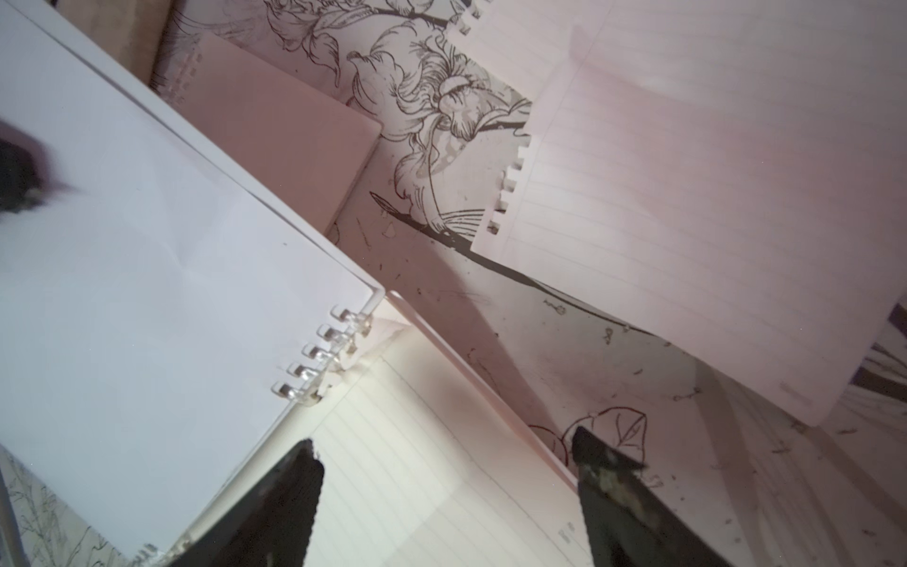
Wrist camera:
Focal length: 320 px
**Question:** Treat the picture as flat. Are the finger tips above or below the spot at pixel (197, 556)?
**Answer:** Above.

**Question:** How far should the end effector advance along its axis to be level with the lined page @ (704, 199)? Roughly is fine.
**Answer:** Roughly 6 cm.

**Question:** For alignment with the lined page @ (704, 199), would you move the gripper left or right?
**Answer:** Right.

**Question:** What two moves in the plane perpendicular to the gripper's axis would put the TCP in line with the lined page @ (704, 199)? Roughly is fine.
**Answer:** Right: 10 cm, up: 6 cm.

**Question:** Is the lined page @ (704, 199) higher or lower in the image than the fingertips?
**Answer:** Higher.

